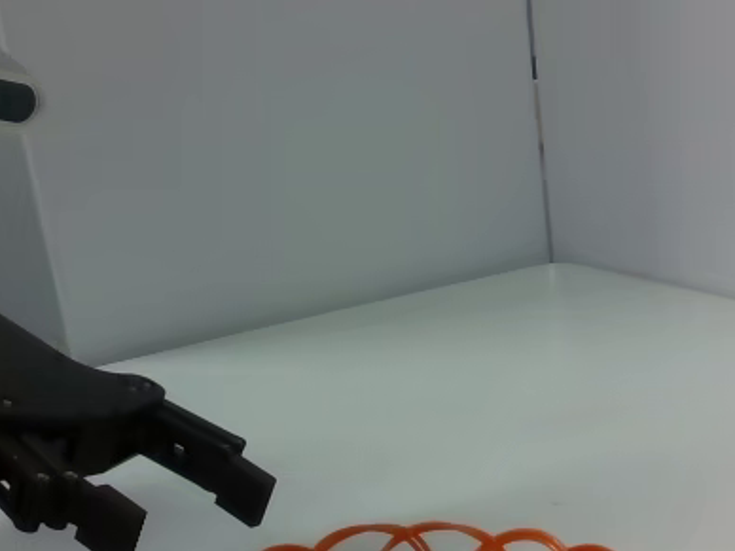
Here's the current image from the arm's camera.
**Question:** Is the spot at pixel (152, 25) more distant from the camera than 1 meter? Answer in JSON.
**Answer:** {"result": false}

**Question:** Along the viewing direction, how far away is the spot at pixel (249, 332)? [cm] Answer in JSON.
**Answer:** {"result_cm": 84.2}

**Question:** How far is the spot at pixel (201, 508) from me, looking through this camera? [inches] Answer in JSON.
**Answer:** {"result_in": 20.8}

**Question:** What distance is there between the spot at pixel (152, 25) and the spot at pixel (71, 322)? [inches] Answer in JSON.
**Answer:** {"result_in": 8.6}

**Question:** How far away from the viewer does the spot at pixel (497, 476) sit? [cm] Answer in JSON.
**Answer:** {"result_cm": 52.2}

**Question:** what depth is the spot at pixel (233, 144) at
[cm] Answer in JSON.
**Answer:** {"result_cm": 83.8}

